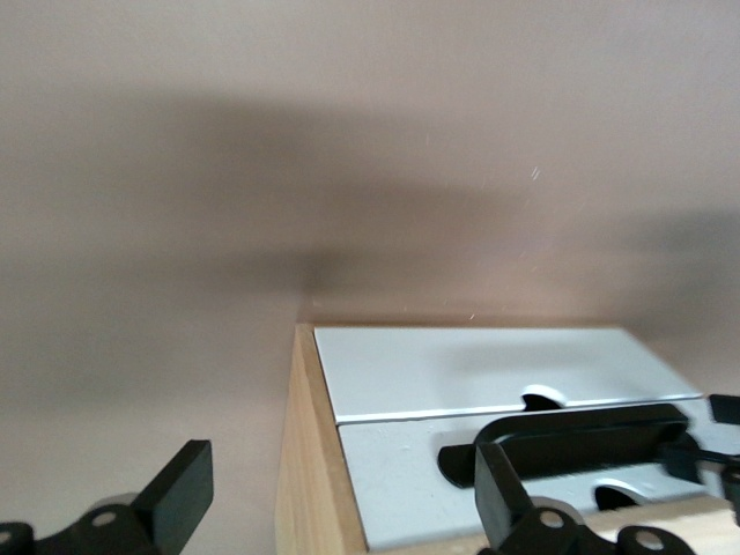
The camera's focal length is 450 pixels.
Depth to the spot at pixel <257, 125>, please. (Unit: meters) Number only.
0.285
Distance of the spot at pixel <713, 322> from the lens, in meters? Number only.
0.529
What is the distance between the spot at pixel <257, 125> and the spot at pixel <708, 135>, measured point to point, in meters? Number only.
0.383
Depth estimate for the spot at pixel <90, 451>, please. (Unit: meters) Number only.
0.375
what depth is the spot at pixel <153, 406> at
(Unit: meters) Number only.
0.370
